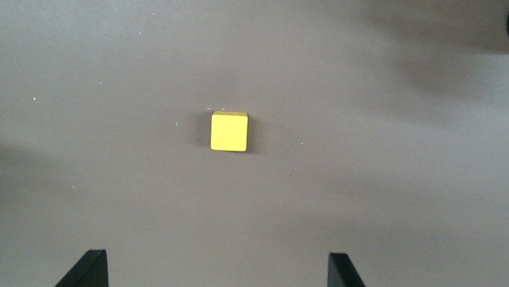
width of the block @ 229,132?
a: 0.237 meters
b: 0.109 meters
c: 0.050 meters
c

